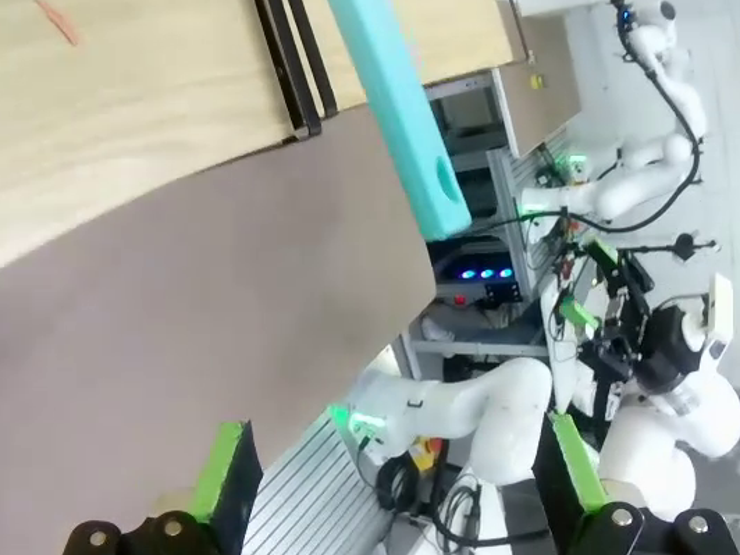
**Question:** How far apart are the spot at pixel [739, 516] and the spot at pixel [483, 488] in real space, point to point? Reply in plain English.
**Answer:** The segment joining the spot at pixel [739, 516] and the spot at pixel [483, 488] has a length of 2.38 meters.

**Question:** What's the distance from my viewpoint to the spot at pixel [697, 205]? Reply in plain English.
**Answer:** The spot at pixel [697, 205] lies at roughly 2.88 meters from the camera.

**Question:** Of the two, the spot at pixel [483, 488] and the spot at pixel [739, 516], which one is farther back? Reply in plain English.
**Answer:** Ranking the spot at pixel [483, 488] and the spot at pixel [739, 516] by depth, the farther comes out as the spot at pixel [739, 516].

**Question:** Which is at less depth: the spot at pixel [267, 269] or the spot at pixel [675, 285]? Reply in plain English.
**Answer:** Comparing the spot at pixel [267, 269] and the spot at pixel [675, 285], the smaller distance from the camera belongs to the spot at pixel [267, 269].

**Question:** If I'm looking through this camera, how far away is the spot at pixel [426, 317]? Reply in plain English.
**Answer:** Along the camera's viewing axis, the spot at pixel [426, 317] is 2.69 meters out.

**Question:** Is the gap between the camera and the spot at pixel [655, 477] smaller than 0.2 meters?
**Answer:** No

